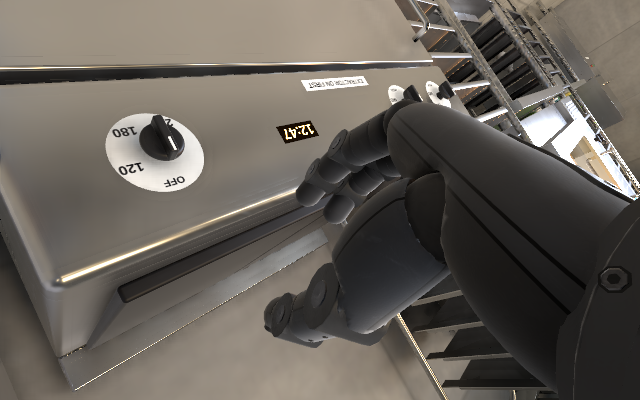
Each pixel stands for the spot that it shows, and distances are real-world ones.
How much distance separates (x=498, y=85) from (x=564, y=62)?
249.0 cm

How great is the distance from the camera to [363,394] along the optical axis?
3.810ft

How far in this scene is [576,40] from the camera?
3.22 m

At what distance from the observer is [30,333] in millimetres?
747

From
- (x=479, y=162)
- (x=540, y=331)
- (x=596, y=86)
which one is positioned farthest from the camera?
(x=596, y=86)

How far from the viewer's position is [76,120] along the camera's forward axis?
26.8cm

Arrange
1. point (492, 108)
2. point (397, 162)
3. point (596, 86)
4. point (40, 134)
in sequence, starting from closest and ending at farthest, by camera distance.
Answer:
point (397, 162) → point (40, 134) → point (492, 108) → point (596, 86)

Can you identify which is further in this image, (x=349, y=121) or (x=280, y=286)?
(x=280, y=286)

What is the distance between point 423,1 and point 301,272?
98.5cm

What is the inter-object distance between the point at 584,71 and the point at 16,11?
384.1 centimetres

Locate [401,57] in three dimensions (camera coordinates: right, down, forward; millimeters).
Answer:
(170, -298, 691)

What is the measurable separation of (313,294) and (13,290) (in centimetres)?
97.1

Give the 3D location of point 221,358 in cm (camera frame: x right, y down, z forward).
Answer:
(-28.3, 45.5, 95.0)

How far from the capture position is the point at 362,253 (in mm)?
92

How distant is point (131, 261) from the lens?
0.835ft

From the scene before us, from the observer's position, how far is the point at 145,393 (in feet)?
2.69

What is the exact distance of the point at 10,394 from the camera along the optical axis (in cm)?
62.4

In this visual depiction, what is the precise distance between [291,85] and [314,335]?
0.38m

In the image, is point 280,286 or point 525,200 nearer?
point 525,200

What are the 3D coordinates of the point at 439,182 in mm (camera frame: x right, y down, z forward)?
(31, -4, 85)

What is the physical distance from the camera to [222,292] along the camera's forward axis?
3.078 ft

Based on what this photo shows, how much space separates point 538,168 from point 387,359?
4.534 feet

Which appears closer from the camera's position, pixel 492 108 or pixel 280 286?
pixel 280 286
